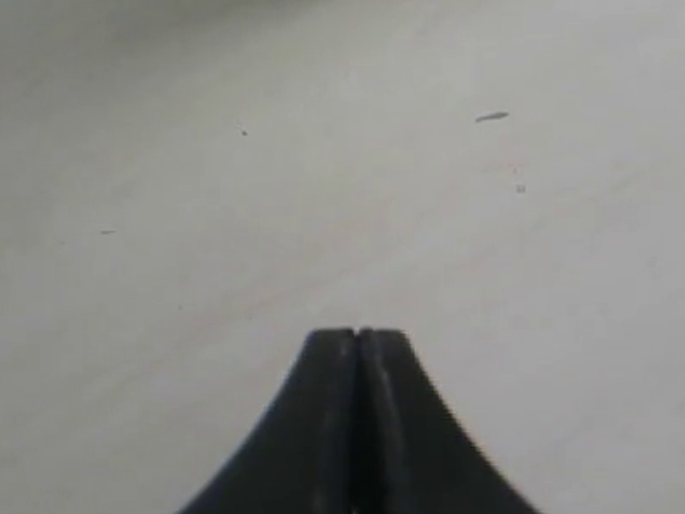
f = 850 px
Calculate the distance from the surface at (361,150) to the surface at (356,330).
7.4 centimetres.
In this picture, how far from the camera is the surface at (356,330)?
35.4 centimetres.
From the viewpoint of this shot, is the surface at (191,261) under 52 centimetres away? Write 1 for yes and 0 for no.
1
Checking: how far is the surface at (604,233) from my camera right now?
35.7 centimetres.
Is the gap between the camera and the surface at (65,217) smaller than 10 centimetres? Write 1 for yes and 0 for no.
0
distance camera the surface at (32,129)
34.2 centimetres.
the depth at the surface at (361,150)?
34.9 centimetres.
Please report the distance between the lens and the surface at (514,282).
35.7 centimetres.
